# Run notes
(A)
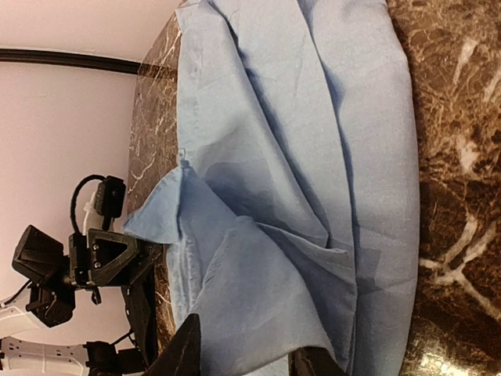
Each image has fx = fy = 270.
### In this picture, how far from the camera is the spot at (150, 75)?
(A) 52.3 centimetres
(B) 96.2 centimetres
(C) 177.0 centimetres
A

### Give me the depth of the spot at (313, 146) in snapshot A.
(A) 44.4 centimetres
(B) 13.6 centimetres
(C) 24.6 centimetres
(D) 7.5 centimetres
B

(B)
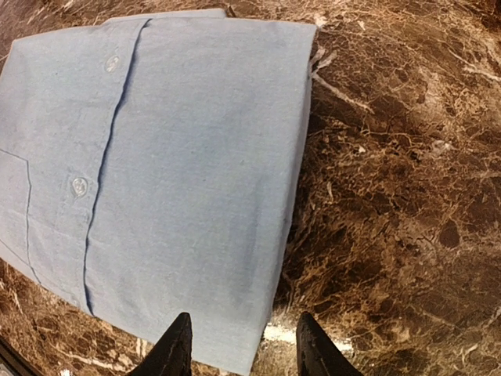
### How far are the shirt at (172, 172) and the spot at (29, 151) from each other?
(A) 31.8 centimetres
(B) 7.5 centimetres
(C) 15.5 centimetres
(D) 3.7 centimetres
C

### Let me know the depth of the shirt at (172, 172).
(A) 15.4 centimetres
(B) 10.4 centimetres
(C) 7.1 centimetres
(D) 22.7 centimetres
A

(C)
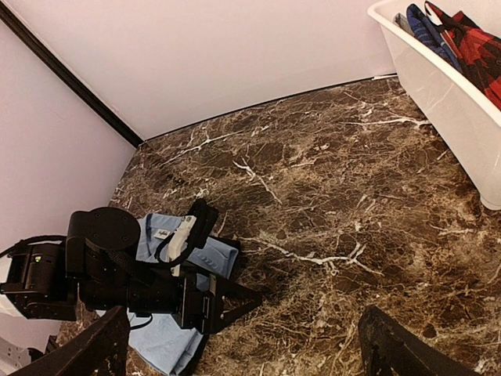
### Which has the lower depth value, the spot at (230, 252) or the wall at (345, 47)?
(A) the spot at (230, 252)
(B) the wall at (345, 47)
A

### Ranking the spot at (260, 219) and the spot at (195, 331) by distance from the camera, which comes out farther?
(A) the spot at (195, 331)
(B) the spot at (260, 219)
B

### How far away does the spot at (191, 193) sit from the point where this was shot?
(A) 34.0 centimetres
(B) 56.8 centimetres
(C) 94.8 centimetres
B

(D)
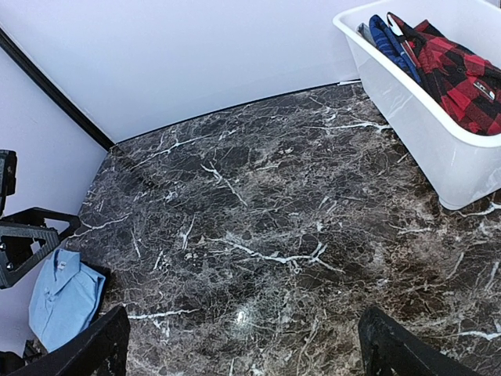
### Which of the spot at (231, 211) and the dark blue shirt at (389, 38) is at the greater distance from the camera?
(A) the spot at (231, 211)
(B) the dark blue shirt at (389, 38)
A

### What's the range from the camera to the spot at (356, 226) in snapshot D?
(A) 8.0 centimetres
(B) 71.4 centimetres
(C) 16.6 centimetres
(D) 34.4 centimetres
D

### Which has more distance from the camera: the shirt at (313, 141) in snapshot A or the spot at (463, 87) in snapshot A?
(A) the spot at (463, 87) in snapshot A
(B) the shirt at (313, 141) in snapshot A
B

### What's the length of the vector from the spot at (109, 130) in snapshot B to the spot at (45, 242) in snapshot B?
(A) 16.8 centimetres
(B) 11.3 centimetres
B

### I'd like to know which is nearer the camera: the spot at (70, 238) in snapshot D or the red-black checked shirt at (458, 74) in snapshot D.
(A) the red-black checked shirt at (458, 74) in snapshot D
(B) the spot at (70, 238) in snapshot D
A

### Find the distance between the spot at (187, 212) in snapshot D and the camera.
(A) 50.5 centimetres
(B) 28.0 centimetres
A

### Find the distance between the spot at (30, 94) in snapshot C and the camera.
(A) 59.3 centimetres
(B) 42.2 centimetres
A

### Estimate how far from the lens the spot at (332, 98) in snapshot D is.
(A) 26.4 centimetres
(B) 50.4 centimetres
B

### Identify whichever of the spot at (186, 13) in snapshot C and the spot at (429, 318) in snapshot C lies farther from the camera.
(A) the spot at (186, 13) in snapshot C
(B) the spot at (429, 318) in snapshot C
A

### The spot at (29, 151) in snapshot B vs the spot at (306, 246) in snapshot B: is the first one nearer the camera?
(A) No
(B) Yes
A

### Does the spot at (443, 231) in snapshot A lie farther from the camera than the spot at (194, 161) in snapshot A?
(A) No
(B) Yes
A

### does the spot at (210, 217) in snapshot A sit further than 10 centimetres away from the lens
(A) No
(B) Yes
B

